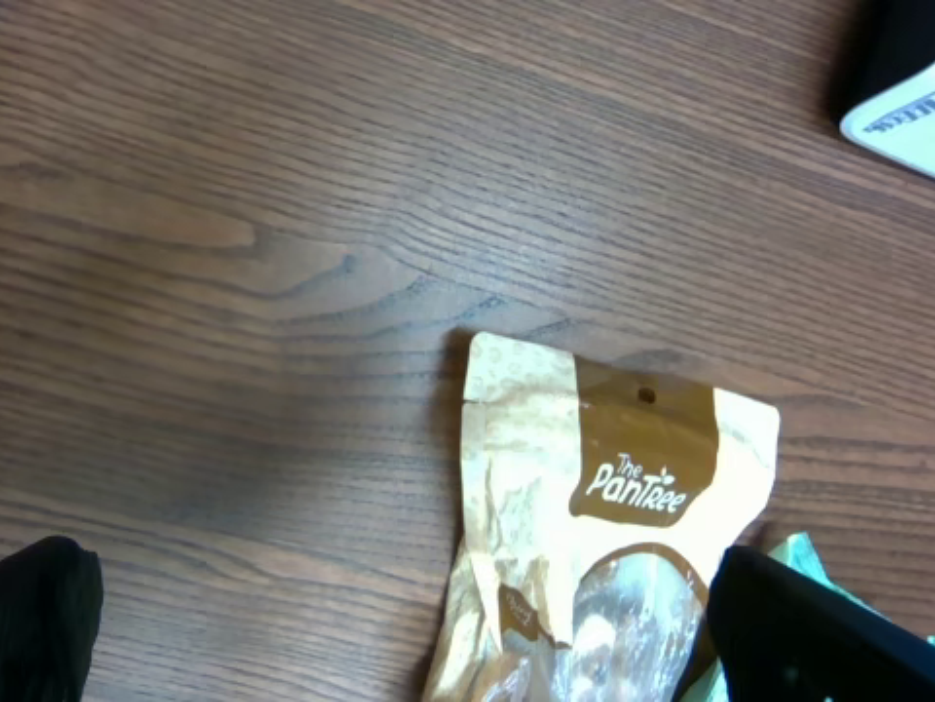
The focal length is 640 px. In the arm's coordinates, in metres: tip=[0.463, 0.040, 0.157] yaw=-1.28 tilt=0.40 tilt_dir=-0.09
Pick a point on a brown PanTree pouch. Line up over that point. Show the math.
Brown PanTree pouch: pixel (620, 457)
Where the gripper would land: (331, 400)
Offset right in the image ≈ 0.105 m
Offset up in the image ≈ -0.017 m
Image right, in the arm's axes = (cos(yaw), sin(yaw)) = (cos(-1.28), sin(-1.28)) = (0.287, -0.958)
Image up, in the arm's axes = (-sin(yaw), cos(yaw)) = (0.958, 0.287)
Move = offset right × image right + offset up × image up = 0.105 × (0.287, -0.958) + (-0.017) × (0.958, 0.287) = (0.014, -0.105) m
Target = tip + move = (0.463, 0.040) + (0.014, -0.105) = (0.477, -0.065) m
Distance to move = √(0.014² + (-0.105)²) = 0.106 m
Lined up to begin with (within 0.02 m)? 0.106 ≥ 0.02, so no
